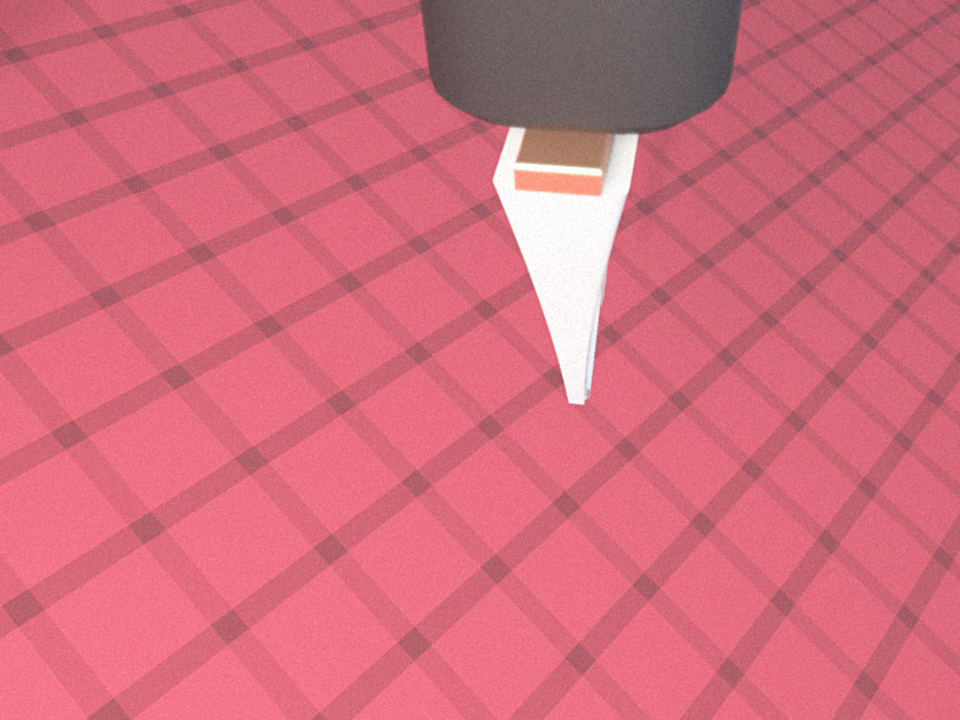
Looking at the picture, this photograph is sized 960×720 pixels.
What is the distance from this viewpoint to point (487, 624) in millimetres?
338

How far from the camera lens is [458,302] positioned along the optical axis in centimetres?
42.3

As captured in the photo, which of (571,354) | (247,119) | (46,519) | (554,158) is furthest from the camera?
(247,119)

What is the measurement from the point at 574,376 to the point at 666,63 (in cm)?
9.9

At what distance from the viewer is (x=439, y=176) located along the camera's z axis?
46.7cm

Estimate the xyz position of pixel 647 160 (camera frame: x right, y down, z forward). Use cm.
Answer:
(9.4, -11.2, 53.2)

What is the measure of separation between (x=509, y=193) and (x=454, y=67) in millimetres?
24

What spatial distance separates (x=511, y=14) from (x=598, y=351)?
0.290m

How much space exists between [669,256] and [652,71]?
0.341 meters

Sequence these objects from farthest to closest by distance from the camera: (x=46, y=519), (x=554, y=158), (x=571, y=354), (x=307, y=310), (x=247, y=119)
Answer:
(x=247, y=119) > (x=307, y=310) > (x=46, y=519) > (x=571, y=354) > (x=554, y=158)

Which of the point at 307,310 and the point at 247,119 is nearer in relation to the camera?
the point at 307,310

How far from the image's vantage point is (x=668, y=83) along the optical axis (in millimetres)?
158

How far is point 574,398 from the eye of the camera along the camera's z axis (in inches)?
9.93

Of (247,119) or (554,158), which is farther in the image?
(247,119)

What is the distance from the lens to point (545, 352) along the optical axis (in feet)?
1.387

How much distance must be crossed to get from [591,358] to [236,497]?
14.3 cm

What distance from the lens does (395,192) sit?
450mm

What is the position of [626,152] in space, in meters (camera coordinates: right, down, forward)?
(0.027, -0.039, 0.177)

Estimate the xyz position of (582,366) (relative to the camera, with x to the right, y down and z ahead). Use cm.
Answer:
(2.5, 0.2, 23.3)

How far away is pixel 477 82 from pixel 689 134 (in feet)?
1.392

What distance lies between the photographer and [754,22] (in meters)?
0.670

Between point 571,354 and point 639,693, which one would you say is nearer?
point 571,354

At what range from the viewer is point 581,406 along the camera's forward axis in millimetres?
412
